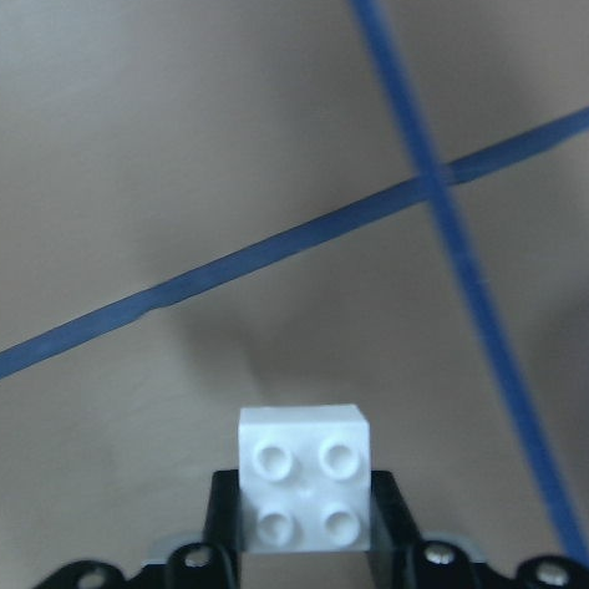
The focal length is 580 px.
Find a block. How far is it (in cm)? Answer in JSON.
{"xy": [303, 455], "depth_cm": 14.6}
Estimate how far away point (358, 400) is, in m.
0.22
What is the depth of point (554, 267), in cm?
21.9
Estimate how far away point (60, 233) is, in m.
0.23
